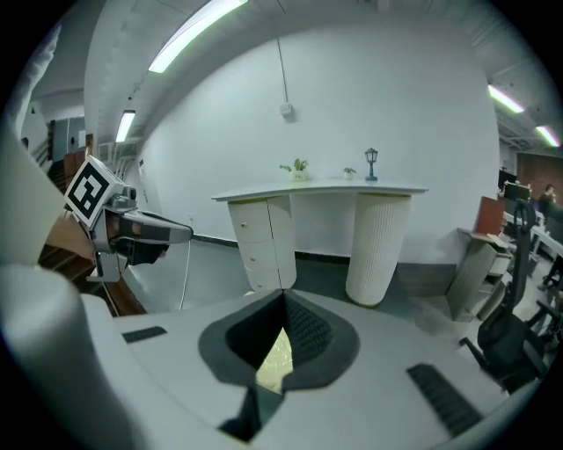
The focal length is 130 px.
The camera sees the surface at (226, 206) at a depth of 58.4in.
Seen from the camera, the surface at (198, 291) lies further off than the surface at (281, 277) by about 5.4in.
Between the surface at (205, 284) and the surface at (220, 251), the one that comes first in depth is the surface at (205, 284).
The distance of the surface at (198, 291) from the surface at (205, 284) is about 3.8in.
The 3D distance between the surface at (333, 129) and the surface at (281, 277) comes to 44.3in.
